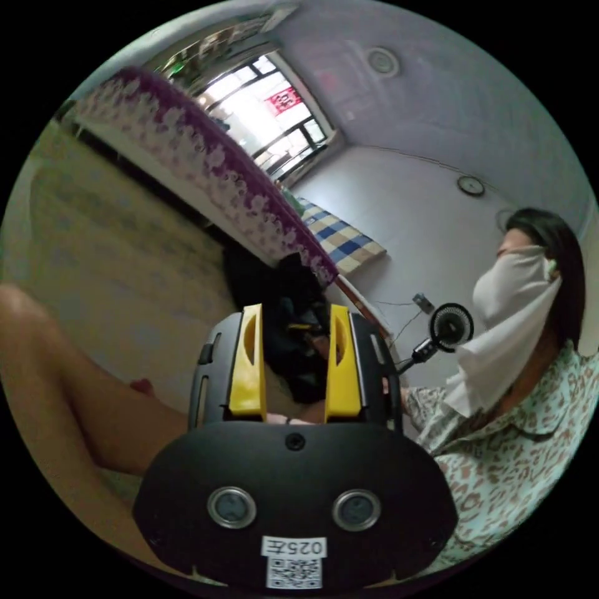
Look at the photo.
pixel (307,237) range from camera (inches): 47
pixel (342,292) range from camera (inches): 56
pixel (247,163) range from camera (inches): 28
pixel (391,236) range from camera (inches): 69
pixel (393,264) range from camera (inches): 65
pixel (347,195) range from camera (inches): 89
